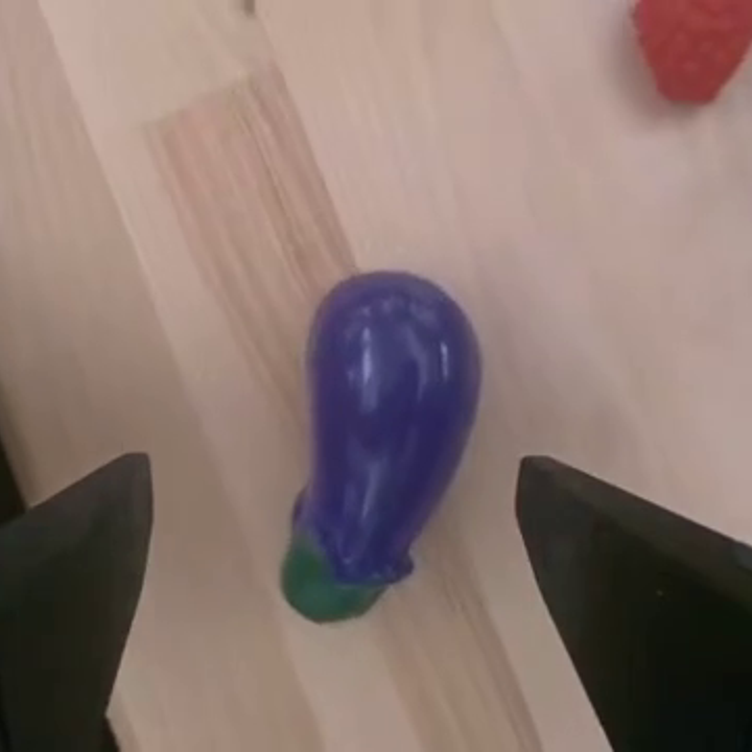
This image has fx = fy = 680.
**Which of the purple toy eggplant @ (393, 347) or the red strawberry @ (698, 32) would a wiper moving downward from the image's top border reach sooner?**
the red strawberry

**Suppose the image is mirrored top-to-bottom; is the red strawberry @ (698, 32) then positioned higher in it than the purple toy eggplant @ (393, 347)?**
no

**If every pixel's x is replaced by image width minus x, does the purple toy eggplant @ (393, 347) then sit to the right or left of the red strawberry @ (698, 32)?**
right

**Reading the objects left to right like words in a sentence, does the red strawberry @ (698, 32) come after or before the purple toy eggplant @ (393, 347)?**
after

